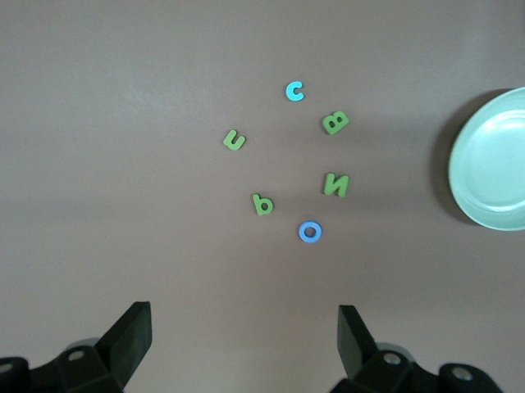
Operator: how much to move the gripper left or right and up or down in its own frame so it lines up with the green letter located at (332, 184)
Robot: Right by 10.6 centimetres / up by 5.8 centimetres.
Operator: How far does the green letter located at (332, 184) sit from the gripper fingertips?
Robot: Roughly 32.2 centimetres.
